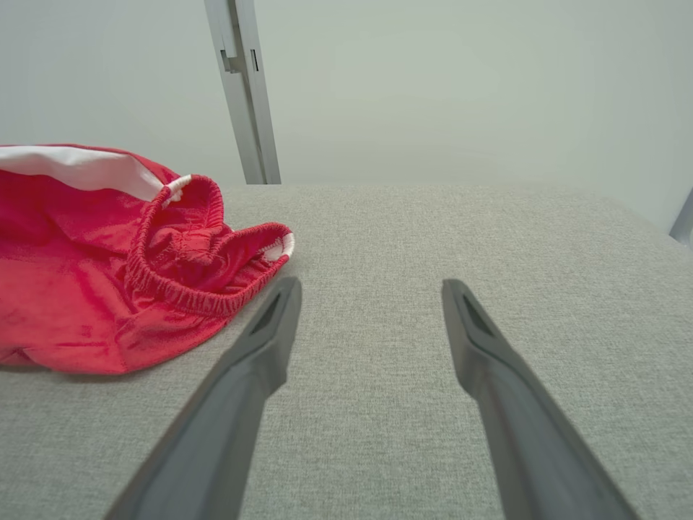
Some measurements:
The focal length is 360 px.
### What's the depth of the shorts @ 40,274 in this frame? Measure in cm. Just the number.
24.1

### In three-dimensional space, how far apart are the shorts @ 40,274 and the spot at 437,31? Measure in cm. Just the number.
66.4

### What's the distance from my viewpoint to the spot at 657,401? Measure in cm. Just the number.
19.1

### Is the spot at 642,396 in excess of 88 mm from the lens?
yes

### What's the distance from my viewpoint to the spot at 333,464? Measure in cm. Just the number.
17.5

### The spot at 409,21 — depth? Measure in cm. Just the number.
60.4

